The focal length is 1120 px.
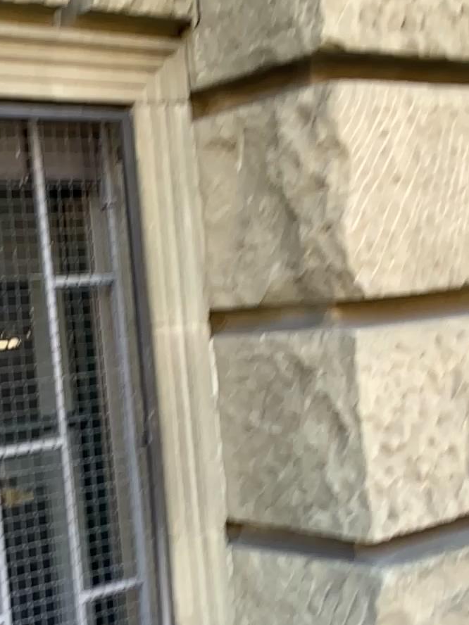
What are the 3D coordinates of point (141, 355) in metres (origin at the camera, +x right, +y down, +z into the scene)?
(-0.22, 0.10, 2.62)

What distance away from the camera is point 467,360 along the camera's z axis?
101 inches

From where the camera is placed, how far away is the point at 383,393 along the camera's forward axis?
7.76 feet

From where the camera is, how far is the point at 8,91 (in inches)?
91.7

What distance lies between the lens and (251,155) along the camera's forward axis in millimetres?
2477

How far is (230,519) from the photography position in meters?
2.59

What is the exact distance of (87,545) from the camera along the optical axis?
256cm

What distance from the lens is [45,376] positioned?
2.45 meters

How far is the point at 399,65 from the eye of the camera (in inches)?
97.0

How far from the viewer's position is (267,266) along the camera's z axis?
97.3 inches

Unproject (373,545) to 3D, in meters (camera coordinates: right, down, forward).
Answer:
(0.30, 0.50, 2.40)

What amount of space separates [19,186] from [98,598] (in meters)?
0.98

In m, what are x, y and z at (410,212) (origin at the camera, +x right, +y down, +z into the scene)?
(0.38, -0.21, 2.48)
